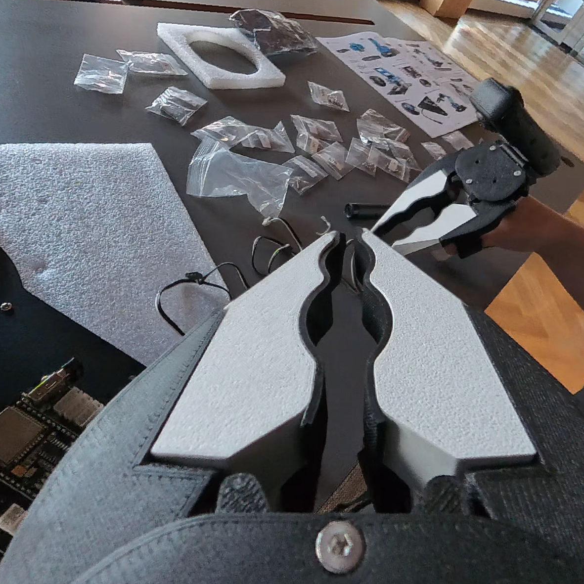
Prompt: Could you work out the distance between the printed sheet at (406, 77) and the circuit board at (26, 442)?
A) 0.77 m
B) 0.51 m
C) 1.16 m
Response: A

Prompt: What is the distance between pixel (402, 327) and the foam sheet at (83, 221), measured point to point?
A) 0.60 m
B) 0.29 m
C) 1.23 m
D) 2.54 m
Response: B

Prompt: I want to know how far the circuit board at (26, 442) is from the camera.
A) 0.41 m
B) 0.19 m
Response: B

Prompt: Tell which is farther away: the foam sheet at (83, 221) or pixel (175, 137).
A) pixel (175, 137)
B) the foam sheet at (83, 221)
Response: A

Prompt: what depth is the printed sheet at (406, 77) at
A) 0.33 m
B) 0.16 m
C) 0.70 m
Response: C

